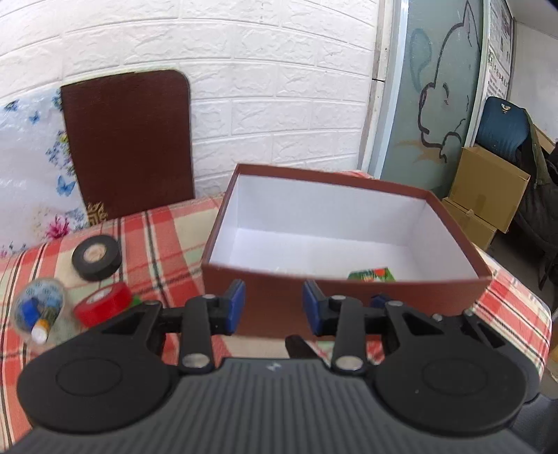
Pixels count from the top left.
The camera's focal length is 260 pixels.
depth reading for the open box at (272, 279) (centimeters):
18
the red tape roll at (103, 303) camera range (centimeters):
21
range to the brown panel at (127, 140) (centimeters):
35
